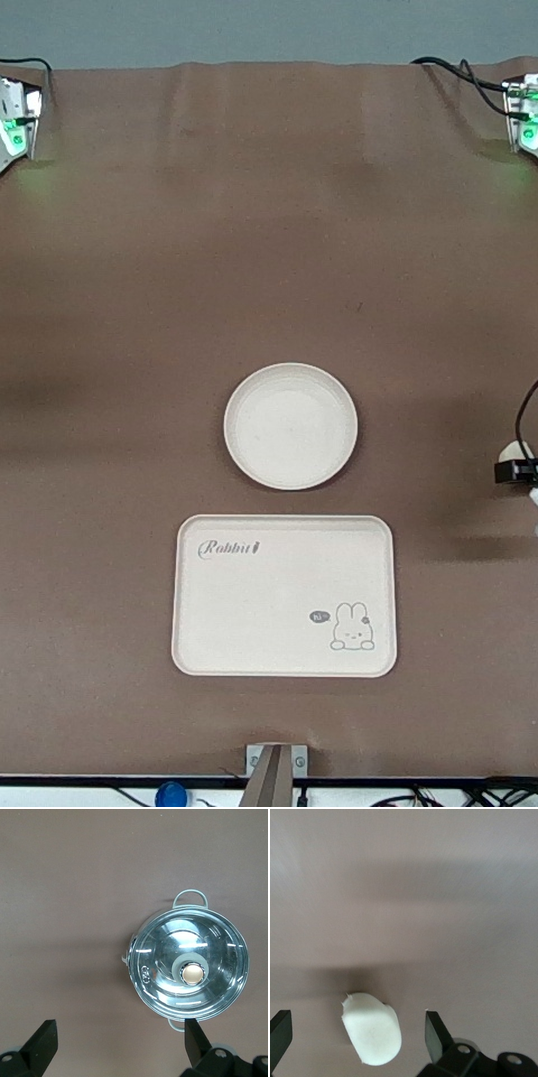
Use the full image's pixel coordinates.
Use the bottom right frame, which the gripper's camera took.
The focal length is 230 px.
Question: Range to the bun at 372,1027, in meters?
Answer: 0.184 m

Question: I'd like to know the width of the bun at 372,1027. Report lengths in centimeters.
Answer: 4.4 cm

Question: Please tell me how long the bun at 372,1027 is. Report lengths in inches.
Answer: 2.5 in

